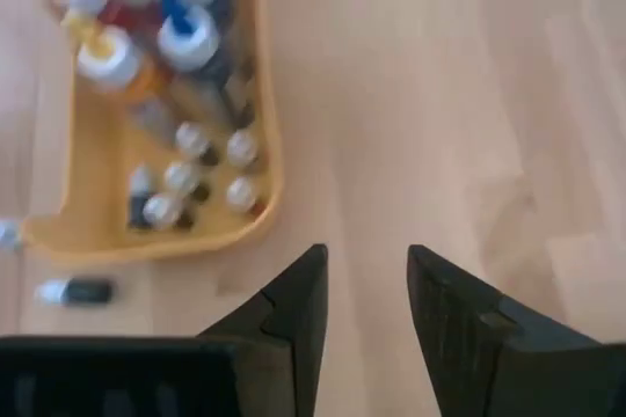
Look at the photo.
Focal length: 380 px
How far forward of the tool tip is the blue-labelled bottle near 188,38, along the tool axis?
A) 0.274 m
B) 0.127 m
B
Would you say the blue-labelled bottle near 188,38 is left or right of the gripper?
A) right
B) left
B
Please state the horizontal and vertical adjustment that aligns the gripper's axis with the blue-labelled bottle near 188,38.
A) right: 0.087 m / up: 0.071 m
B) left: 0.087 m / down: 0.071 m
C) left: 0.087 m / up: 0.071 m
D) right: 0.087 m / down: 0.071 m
C
